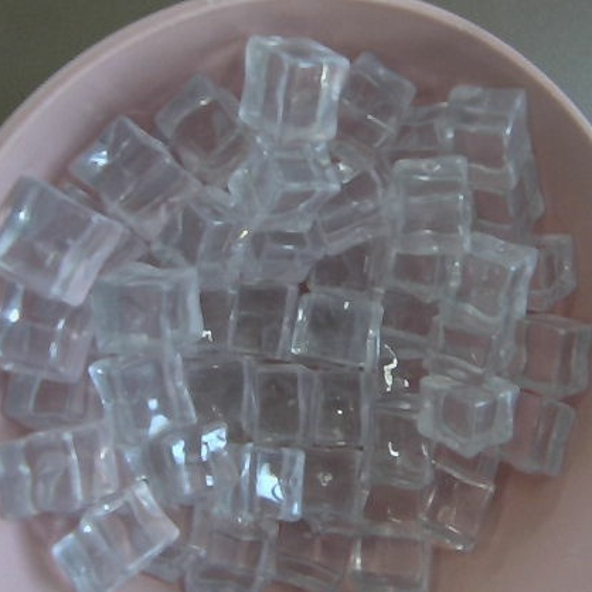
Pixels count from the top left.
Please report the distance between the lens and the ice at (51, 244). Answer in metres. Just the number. 0.154
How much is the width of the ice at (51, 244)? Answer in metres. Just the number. 0.025
